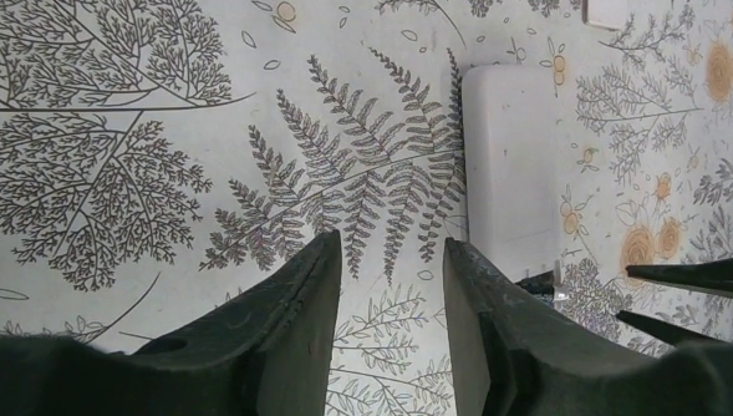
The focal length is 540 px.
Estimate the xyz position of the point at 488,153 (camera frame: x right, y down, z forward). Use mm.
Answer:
(56, -25, 241)

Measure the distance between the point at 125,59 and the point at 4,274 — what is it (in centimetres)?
7.4

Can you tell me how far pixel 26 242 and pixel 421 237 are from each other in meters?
0.150

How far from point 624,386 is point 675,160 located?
0.384 meters

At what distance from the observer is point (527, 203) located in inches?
10.07

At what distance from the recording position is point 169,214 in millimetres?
187

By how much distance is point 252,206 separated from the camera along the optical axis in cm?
20.2

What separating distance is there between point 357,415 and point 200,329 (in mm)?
168

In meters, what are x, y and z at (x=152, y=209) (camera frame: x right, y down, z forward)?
(-0.071, 0.000, 0.184)

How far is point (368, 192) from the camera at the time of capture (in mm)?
229

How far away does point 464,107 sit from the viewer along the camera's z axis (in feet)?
0.804

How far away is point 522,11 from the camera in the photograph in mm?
270

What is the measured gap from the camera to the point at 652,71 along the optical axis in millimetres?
341

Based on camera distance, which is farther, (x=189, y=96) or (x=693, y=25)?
(x=693, y=25)

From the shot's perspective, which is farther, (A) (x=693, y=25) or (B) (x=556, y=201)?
(A) (x=693, y=25)

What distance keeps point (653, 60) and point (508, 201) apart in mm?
182

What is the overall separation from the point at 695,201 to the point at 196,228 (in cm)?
36.0

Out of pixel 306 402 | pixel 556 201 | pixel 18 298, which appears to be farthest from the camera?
pixel 556 201

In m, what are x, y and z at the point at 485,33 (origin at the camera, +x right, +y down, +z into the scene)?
(0.059, -0.087, 0.258)

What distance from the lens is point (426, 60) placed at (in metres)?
0.240

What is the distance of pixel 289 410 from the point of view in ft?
0.276

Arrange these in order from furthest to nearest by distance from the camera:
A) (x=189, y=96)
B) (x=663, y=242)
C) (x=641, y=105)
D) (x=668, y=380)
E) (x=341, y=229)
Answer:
(x=663, y=242) > (x=641, y=105) > (x=341, y=229) > (x=189, y=96) > (x=668, y=380)

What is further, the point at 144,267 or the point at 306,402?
the point at 144,267
